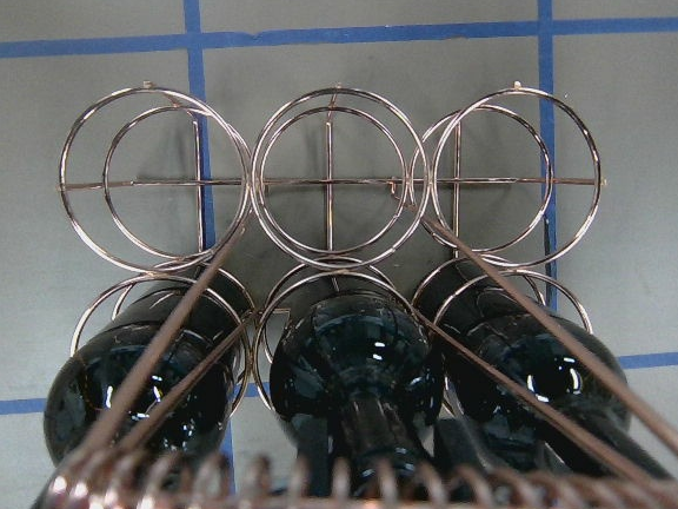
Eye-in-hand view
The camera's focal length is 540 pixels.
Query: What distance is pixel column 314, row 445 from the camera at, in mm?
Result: 139 mm
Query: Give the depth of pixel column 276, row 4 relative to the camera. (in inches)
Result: 14.0 in
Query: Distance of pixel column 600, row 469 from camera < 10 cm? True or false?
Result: false
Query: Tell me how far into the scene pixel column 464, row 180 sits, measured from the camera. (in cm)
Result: 37.3 cm
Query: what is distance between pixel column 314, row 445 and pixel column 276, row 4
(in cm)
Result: 30.5 cm
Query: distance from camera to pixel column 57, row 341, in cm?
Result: 37.5 cm
